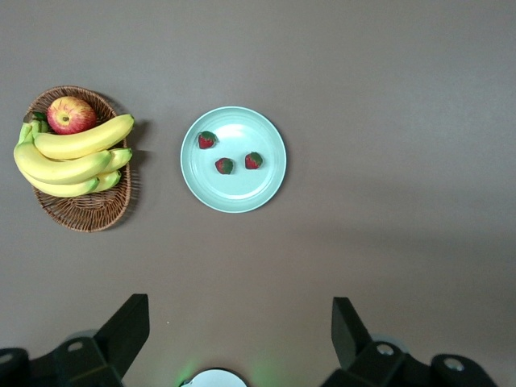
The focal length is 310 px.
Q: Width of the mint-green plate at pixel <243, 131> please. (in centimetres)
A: 19.7
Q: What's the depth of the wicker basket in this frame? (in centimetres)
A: 63.7
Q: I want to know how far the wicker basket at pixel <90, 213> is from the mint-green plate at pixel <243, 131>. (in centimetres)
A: 35.6
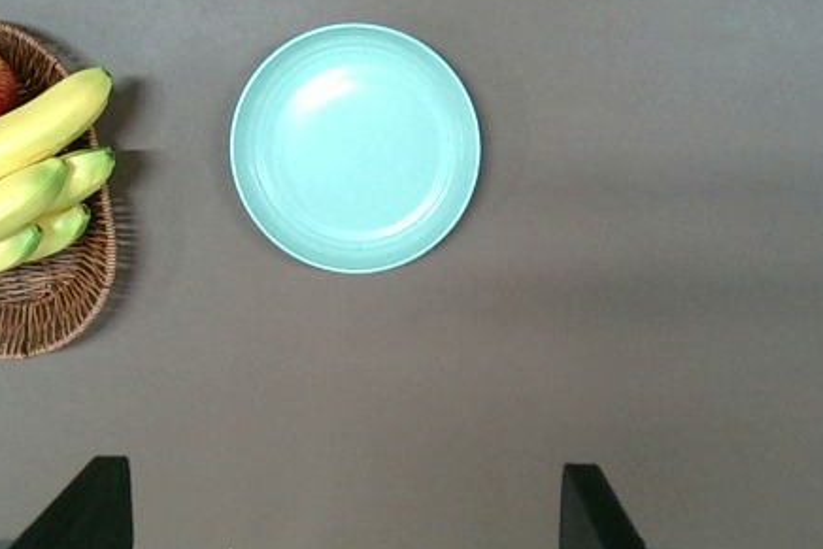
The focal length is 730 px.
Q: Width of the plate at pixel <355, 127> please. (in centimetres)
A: 19.8
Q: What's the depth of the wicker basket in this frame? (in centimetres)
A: 62.2
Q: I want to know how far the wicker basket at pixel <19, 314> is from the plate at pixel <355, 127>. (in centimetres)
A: 32.9
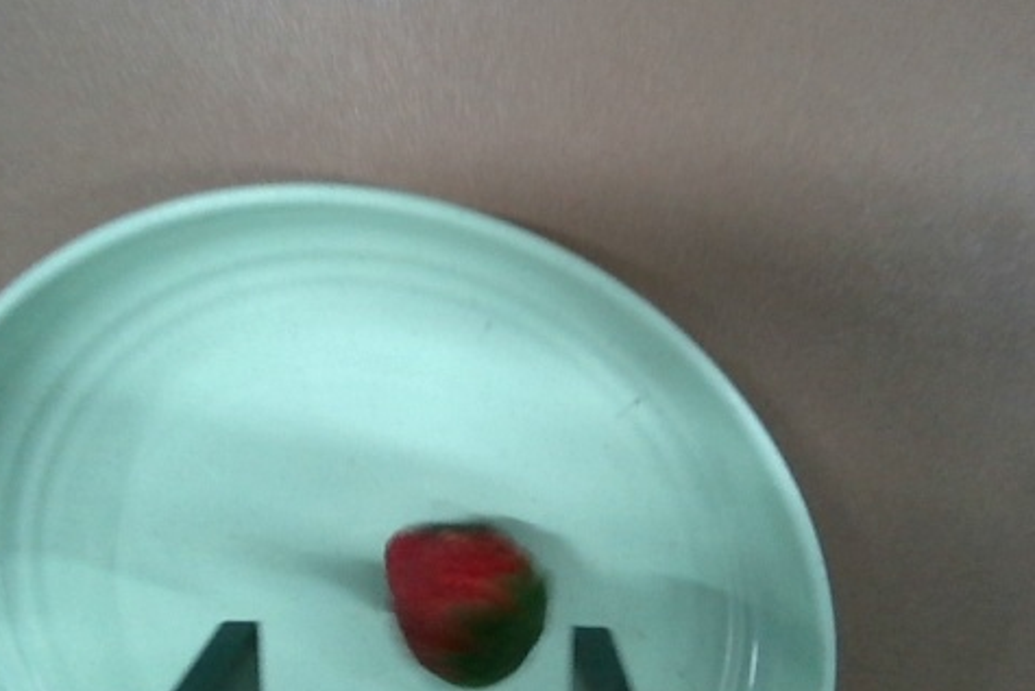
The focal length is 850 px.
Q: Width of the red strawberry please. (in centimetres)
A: 3.2
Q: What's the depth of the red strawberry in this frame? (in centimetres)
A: 17.3
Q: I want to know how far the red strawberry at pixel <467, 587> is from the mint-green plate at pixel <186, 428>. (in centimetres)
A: 6.9
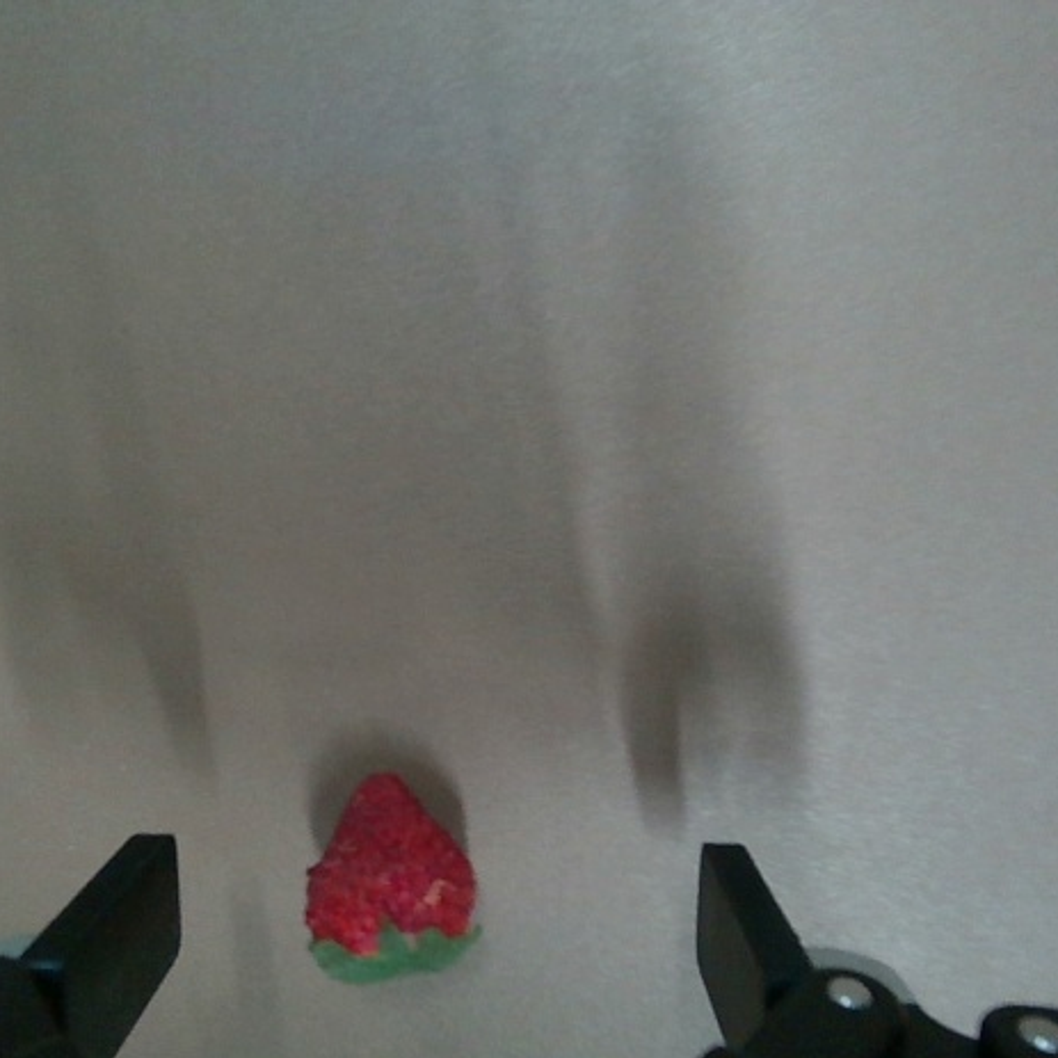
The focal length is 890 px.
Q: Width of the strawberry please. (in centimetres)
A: 2.9
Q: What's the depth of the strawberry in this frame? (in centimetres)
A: 15.3
